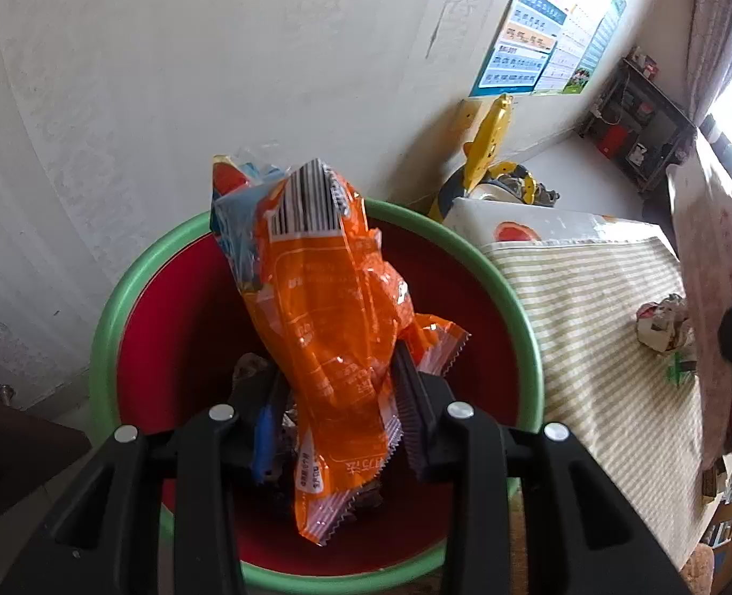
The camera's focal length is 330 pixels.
Query: Depth estimate for the surface at column 312, row 332, please. Answer in a sentence.
Result: I'd say 8.2cm.
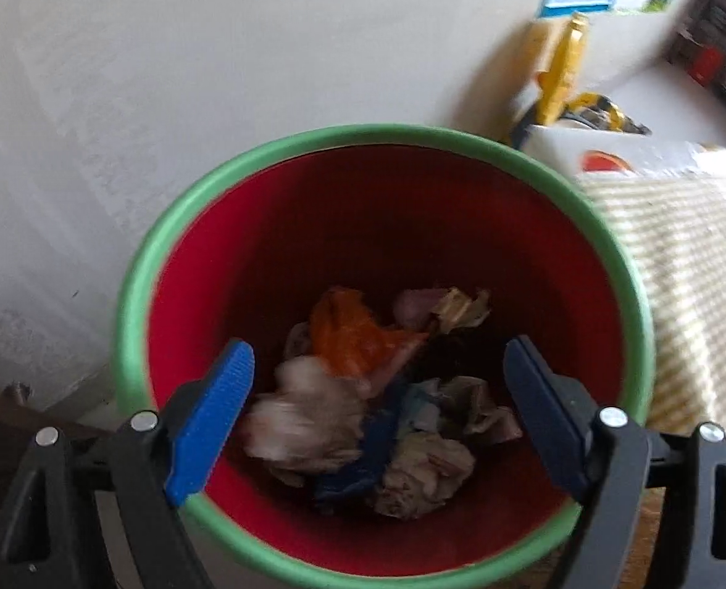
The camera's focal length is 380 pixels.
Query: Depth estimate for the surface at column 554, row 391, please. Answer in a sentence.
Result: I'd say 8.1cm.
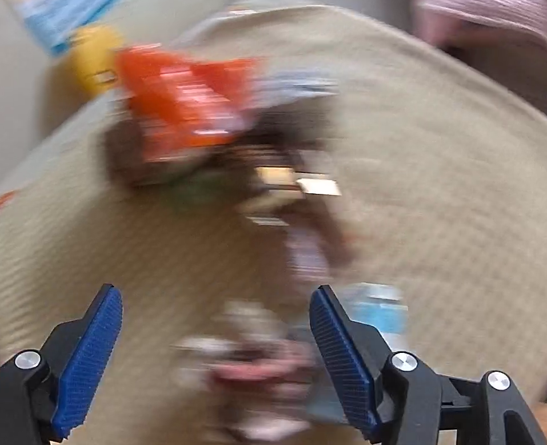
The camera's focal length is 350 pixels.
Query: Depth estimate for the surface at column 297, row 38, please. Answer in a sentence.
Result: I'd say 36.2cm.
